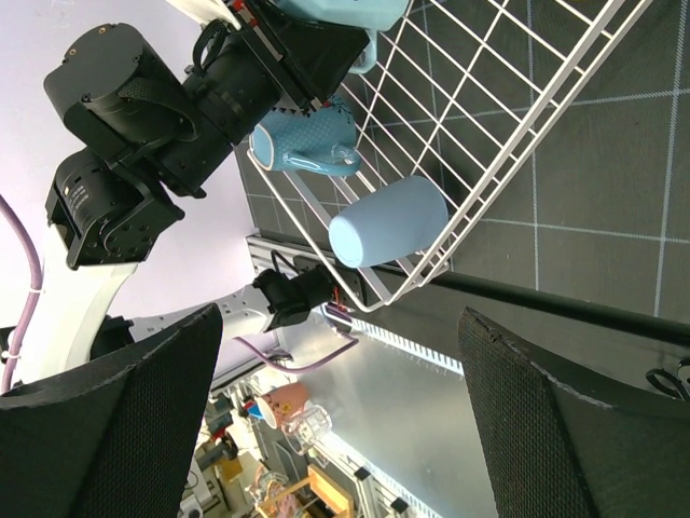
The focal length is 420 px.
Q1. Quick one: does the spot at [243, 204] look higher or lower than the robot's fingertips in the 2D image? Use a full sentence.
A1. In the 2D image, the spot at [243, 204] appears higher than the robot's fingertips.

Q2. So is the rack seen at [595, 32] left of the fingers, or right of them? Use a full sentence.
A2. Relative to the gripper, the rack seen at [595, 32] is on the right.

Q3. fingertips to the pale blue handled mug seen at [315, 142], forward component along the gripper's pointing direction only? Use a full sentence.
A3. Along the gripper's pointing direction, the pale blue handled mug seen at [315, 142] lies ahead of the fingertips by 31 centimeters.

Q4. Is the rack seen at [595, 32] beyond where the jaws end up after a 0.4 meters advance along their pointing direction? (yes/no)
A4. No.

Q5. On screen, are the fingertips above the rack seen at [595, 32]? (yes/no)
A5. No.

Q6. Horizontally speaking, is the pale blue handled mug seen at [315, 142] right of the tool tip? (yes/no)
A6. No.

